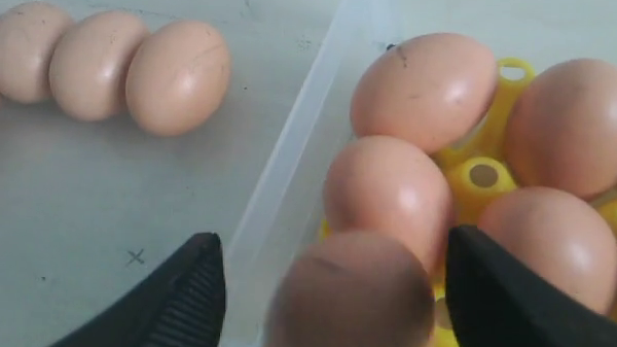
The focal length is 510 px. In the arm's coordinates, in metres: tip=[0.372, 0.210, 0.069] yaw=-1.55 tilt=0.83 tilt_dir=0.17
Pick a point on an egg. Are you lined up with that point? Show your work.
Egg: at (350, 311)
Where the gripper would land if it went straight down: (334, 268)
Error right in the picture ≈ 0.005 m
Error up in the picture ≈ -0.011 m
Picture right, in the arm's axes = (cos(yaw), sin(yaw)) = (cos(-1.55), sin(-1.55)) = (0.021, -1.000)
Picture up, in the arm's axes = (-sin(yaw), cos(yaw)) = (1.000, 0.021)
Move = error right × picture right + error up × picture up = 0.005 × (0.021, -1.000) + (-0.011) × (1.000, 0.021) = (-0.011, -0.005) m
Goal = tip + move = (0.372, 0.210) + (-0.011, -0.005) = (0.361, 0.205) m
Length of the move = √((-0.011)² + (-0.005)²) = 0.012 m
Lined up (within 0.02 m)? 0.012 < 0.02, so yes
